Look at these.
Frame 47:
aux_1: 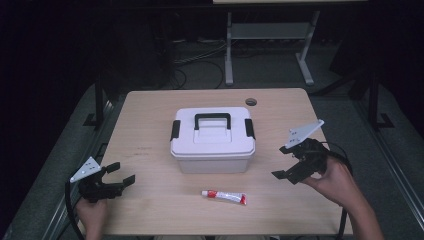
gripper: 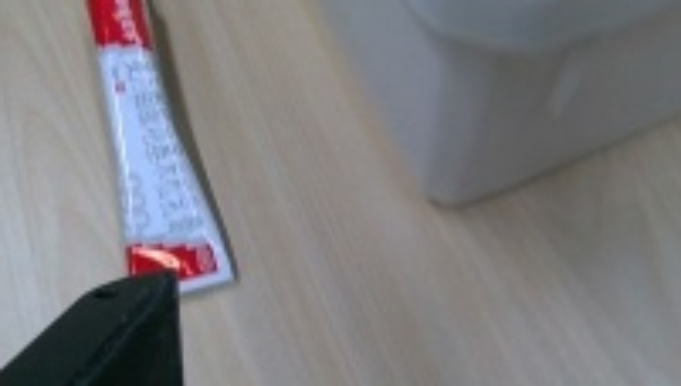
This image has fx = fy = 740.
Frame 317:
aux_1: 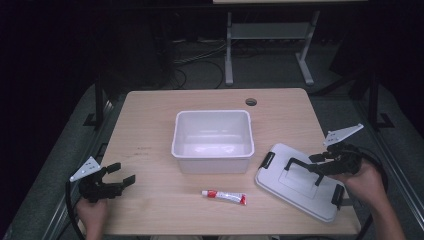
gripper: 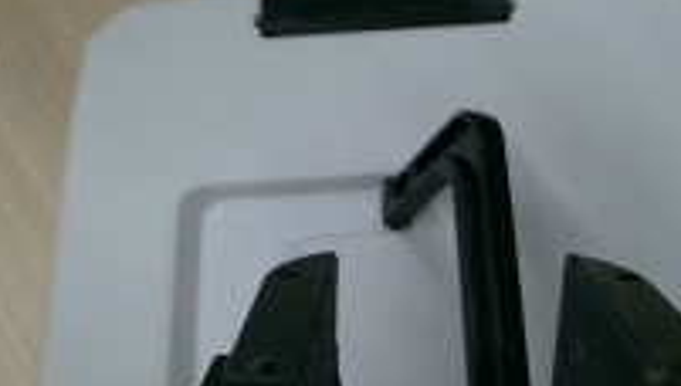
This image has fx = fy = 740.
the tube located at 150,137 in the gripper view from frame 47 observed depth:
259 millimeters
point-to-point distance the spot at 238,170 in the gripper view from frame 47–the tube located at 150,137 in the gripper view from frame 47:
33 millimeters
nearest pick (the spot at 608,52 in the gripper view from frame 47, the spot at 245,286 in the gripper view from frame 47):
the spot at 608,52 in the gripper view from frame 47
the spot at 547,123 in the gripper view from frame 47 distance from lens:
218 millimeters
